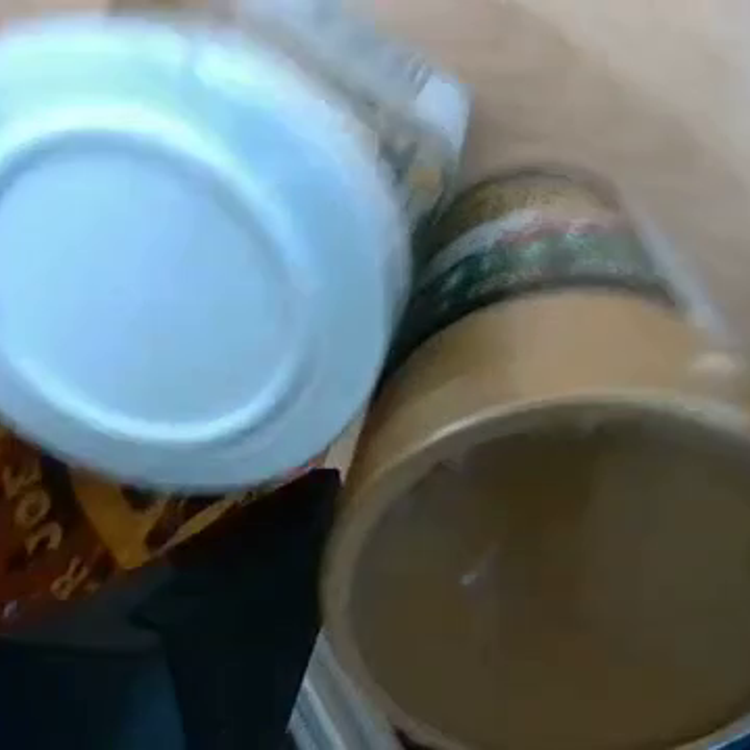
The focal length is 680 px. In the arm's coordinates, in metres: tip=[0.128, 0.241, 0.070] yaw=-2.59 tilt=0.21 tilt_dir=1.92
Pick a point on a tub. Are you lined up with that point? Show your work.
Tub: pixel (590, 553)
Spot straight below the gripper: (543, 492)
Error right in the image ≈ 0.003 m
Error up in the image ≈ 0.017 m (as if seen from straight overhead; perspective puts the point's pixel below the landing spot)
Image right, in the arm's axes = (cos(yaw), sin(yaw)) = (cos(-2.59), sin(-2.59)) = (-0.852, -0.524)
Image up, in the arm's axes = (-sin(yaw), cos(yaw)) = (0.524, -0.852)
Move = error right × image right + error up × image up = 0.003 × (-0.852, -0.524) + 0.017 × (0.524, -0.852) = (0.006, -0.016) m
New position = tip + move = (0.128, 0.241) + (0.006, -0.016) = (0.134, 0.225) m
Length of the move = √(0.006² + (-0.016)²) = 0.017 m
Lined up (within 0.02 m)? 0.017 < 0.02, so yes
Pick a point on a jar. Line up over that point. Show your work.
Jar: pixel (153, 251)
Spot straight below the gripper: (543, 492)
Error right in the image ≈ -0.039 m
Error up in the image ≈ 0.052 m
Image right, in the arm's axes = (cos(yaw), sin(yaw)) = (cos(-2.59), sin(-2.59)) = (-0.852, -0.524)
Image up, in the arm's axes = (-sin(yaw), cos(yaw)) = (0.524, -0.852)
Move = error right × image right + error up × image up = -0.039 × (-0.852, -0.524) + 0.052 × (0.524, -0.852) = (0.060, -0.024) m
New position = tip + move = (0.128, 0.241) + (0.060, -0.024) = (0.188, 0.217) m
Length of the move = √(0.060² + (-0.024)²) = 0.065 m
Already lined up (within 0.02 m)? 0.065 ≥ 0.02, so no
